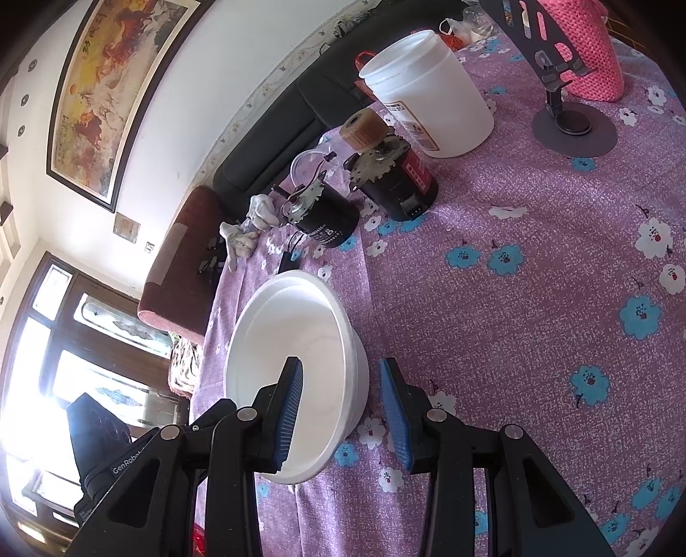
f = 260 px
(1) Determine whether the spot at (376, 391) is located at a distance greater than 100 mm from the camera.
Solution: Yes.
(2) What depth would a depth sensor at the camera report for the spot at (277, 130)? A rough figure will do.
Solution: About 1119 mm.
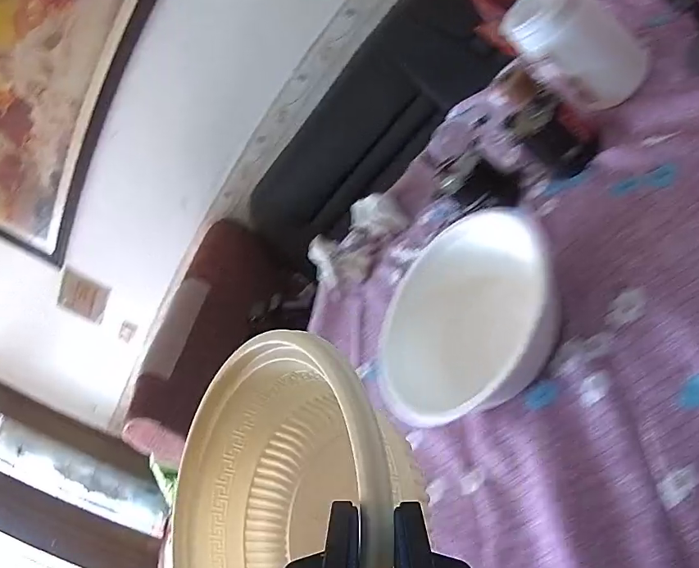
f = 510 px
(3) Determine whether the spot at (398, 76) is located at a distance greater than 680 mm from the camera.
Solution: Yes.
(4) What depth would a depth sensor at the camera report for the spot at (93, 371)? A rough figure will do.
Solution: About 2888 mm.
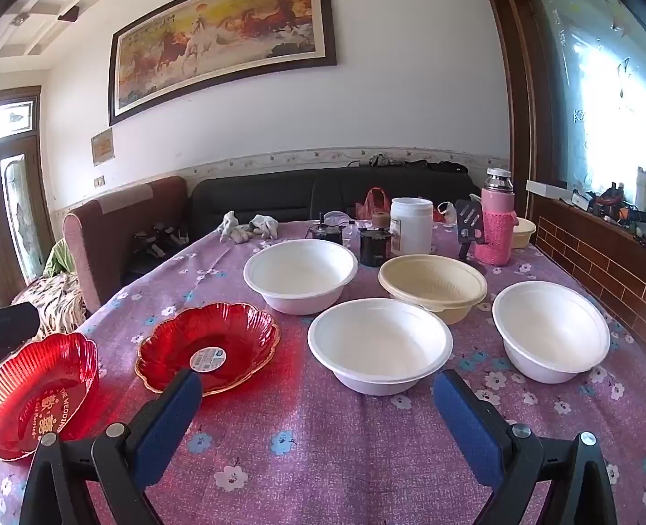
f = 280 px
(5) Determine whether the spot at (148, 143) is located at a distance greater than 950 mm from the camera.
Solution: Yes.
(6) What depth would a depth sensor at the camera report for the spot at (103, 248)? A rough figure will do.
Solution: About 1073 mm.
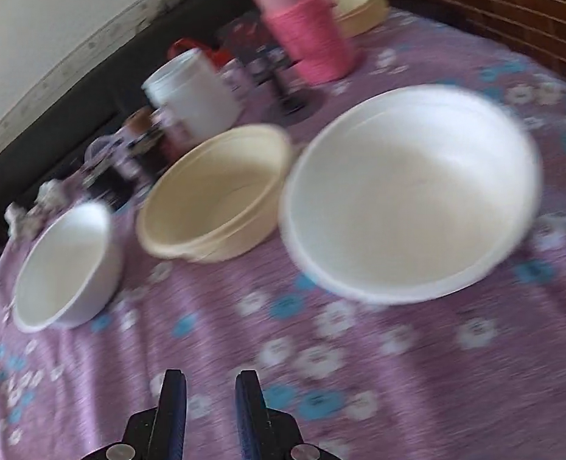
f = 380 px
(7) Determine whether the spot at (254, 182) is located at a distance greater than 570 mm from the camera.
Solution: No.
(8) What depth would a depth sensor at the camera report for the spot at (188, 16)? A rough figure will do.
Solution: About 1273 mm.
